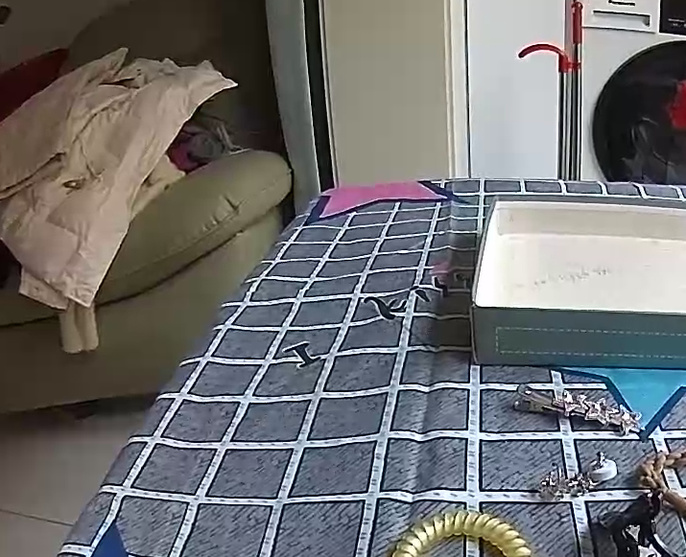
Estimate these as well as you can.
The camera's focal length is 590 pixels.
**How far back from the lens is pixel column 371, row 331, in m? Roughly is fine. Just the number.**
0.37

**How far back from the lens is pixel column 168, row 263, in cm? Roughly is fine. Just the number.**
107

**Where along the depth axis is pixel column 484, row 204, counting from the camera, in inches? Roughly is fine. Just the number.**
23

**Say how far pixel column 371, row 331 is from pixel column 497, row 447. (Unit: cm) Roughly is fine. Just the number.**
14

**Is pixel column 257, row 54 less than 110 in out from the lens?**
Yes

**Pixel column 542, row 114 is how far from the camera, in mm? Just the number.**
1410

